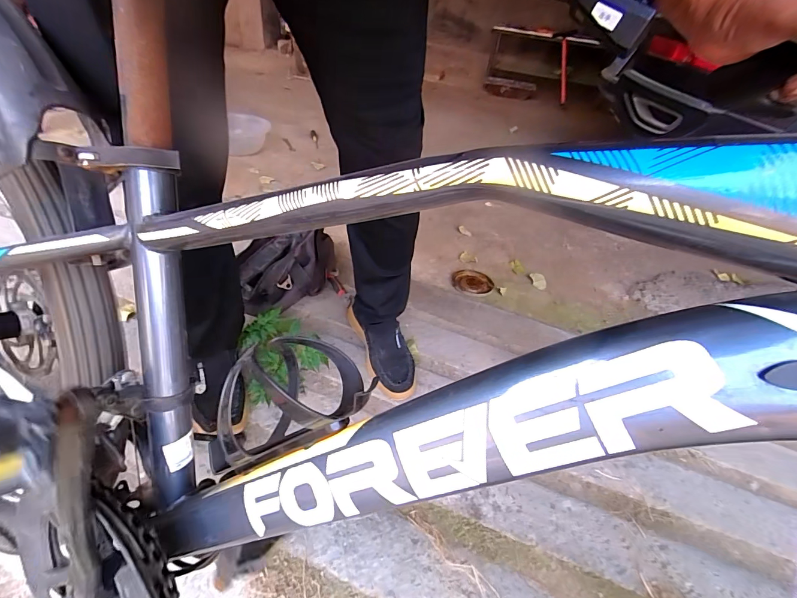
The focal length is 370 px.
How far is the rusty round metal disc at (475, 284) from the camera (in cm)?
111.4
